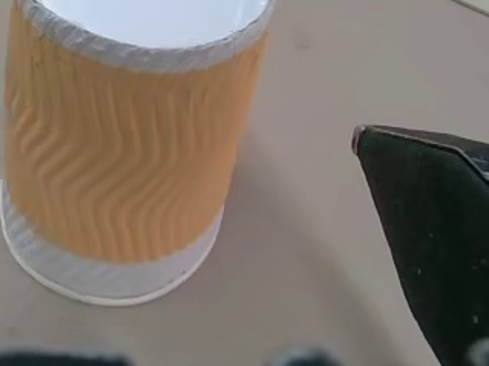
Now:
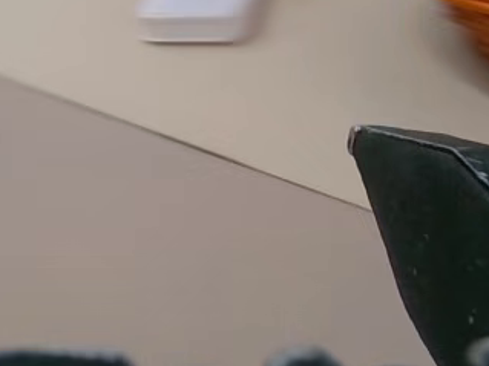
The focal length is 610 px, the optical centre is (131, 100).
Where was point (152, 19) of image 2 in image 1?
out of view
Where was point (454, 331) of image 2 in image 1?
on the gripper
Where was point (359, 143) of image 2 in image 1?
on the gripper
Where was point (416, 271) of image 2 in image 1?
on the gripper
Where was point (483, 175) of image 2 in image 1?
on the gripper
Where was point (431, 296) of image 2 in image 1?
on the gripper
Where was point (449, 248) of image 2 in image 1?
on the gripper
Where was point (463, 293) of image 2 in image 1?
on the gripper
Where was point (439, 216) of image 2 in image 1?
on the gripper
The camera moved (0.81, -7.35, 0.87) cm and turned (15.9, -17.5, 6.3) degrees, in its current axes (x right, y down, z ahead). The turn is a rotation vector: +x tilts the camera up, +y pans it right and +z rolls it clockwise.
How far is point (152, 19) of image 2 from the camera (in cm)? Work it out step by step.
Same point in image 1: out of view, so can't triangulate
Depth by eye ≈ 46.0 cm
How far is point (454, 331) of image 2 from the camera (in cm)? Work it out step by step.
Same point in image 1: it moves with the camera, so can't triangulate
Depth by eye ≈ 7.4 cm
